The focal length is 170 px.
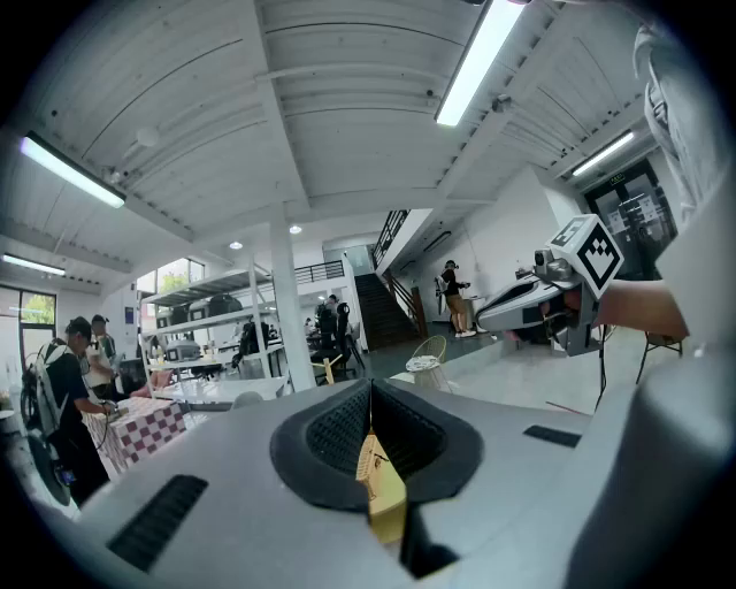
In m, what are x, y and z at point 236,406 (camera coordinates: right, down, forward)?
(-0.966, 0.826, 0.953)

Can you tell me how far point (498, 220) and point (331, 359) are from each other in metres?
3.75

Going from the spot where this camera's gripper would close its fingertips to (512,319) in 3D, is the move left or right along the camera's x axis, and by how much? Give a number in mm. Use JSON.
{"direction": "right", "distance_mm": 157}

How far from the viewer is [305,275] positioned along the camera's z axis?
7.28 meters

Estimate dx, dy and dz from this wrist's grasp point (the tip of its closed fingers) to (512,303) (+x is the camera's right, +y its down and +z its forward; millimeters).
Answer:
(162, -42, 62)

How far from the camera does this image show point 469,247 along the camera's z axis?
359.5 centimetres

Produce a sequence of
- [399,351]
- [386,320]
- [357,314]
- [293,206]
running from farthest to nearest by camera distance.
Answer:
[386,320]
[357,314]
[399,351]
[293,206]

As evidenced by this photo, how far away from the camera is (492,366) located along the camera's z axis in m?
2.19

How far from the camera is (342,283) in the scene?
740.7 centimetres

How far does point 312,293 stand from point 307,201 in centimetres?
567.8

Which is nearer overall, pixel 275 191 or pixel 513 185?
pixel 275 191

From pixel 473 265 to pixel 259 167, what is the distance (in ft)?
13.80

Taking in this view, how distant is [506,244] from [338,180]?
304.5 cm

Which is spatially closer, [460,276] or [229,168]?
[229,168]

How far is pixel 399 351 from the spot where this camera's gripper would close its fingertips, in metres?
3.48

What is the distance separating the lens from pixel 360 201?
2254mm

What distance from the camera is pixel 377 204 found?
228.8 cm

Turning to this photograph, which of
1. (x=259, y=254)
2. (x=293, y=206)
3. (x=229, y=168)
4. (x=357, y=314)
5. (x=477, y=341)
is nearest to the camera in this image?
(x=229, y=168)

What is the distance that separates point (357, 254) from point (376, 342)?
4.36m

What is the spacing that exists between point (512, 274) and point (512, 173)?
1.77 meters

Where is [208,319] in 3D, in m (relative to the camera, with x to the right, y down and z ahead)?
(-1.611, 0.259, 1.377)

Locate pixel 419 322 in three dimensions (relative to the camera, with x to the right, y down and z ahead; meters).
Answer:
(1.215, 0.705, 4.086)

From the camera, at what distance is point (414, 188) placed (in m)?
2.39

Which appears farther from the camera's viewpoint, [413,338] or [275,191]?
[413,338]

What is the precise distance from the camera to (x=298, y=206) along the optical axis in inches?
83.64

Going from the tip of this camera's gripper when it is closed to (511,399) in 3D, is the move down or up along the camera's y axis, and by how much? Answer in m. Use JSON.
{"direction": "down", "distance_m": 1.088}

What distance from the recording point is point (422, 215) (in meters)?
2.99
